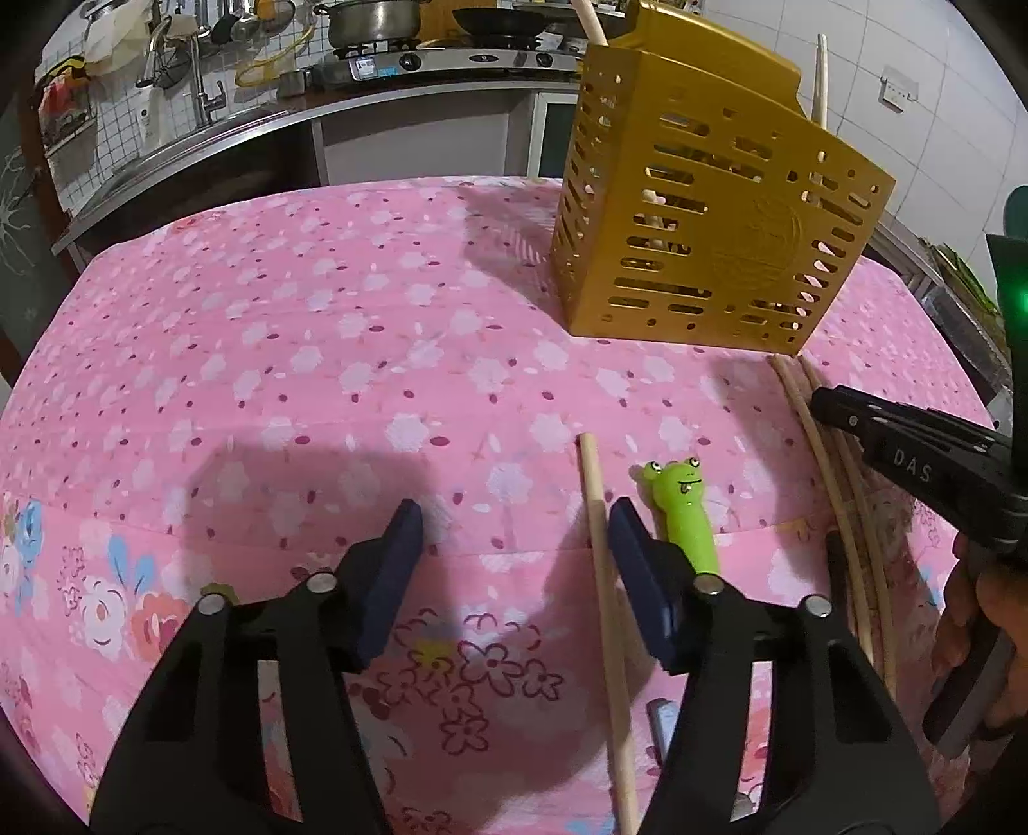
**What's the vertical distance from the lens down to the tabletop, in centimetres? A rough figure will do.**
The camera is at 12 centimeters.

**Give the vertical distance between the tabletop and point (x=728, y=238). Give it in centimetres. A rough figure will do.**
Its height is 6 centimeters.

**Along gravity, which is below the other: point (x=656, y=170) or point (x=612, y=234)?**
Point (x=612, y=234) is lower.

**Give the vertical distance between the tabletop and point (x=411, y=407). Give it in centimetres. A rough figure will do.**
Its height is 0 centimeters.

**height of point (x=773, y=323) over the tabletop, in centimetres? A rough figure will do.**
It's 2 centimeters up.

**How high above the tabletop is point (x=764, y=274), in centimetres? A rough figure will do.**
It's 5 centimeters up.

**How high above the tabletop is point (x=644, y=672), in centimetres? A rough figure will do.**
Its height is 0 centimeters.

